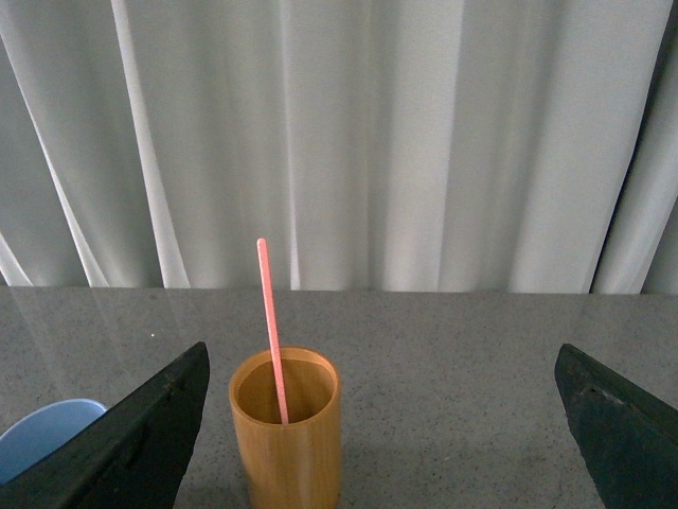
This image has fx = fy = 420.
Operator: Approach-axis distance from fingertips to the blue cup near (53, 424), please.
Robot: Roughly 14.0 cm.
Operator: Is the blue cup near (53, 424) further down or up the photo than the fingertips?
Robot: The blue cup near (53, 424) is further down in the photo.
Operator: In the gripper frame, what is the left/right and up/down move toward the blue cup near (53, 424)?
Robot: Go 23.1 cm left and 20.4 cm down.
